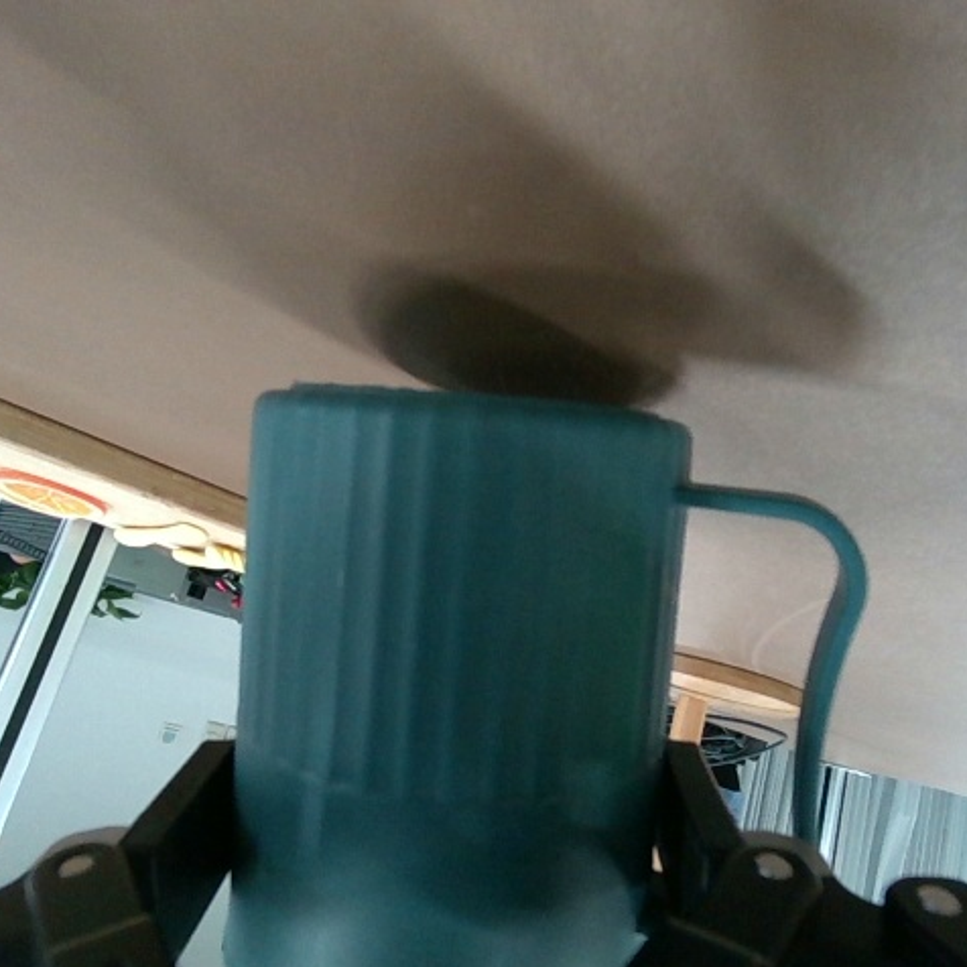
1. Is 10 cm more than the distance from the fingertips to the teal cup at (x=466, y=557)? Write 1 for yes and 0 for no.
1
